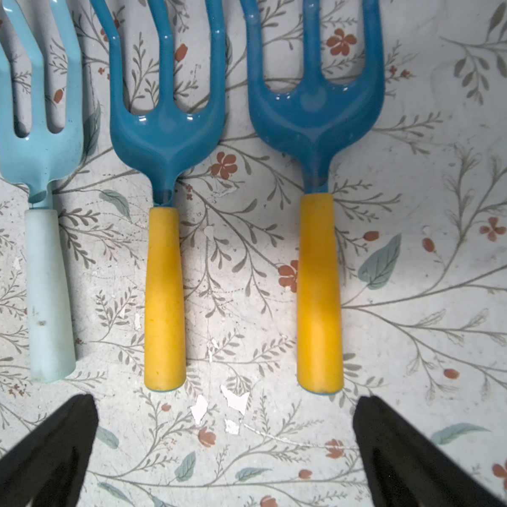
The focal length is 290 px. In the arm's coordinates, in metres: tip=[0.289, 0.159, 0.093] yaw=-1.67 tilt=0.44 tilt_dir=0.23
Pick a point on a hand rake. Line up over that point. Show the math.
Hand rake: pixel (309, 122)
Spot straight below the gripper: (251, 326)
Gap right in the image ≈ 0.032 m
Gap up in the image ≈ 0.115 m
Image right, in the arm's axes = (cos(yaw), sin(yaw)) = (cos(-1.67), sin(-1.67)) = (-0.099, -0.995)
Image up, in the arm's axes = (-sin(yaw), cos(yaw)) = (0.995, -0.099)
Move = gap right * image right + gap up * image up = 0.032 * (-0.099, -0.995) + 0.115 * (0.995, -0.099) = (0.111, -0.043) m
New position = tip + move = (0.289, 0.159) + (0.111, -0.043) = (0.400, 0.116) m
Distance to move = sqrt(0.111^2 + (-0.043)^2) = 0.119 m
Already lined up (within 0.02 m)? 0.119 >= 0.02, so no
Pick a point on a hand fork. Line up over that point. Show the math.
Hand fork: pixel (41, 157)
Spot straight below the gripper: (251, 326)
Gap right in the image ≈ -0.138 m
Gap up in the image ≈ 0.101 m
Image right, in the arm's axes = (cos(yaw), sin(yaw)) = (cos(-1.67), sin(-1.67)) = (-0.099, -0.995)
Image up, in the arm's axes = (-sin(yaw), cos(yaw)) = (0.995, -0.099)
Move = gap right * image right + gap up * image up = -0.138 * (-0.099, -0.995) + 0.101 * (0.995, -0.099) = (0.114, 0.127) m
New position = tip + move = (0.289, 0.159) + (0.114, 0.127) = (0.403, 0.286) m
Distance to move = sqrt(0.114^2 + 0.127^2) = 0.171 m
Already lined up (within 0.02 m)? 0.171 >= 0.02, so no
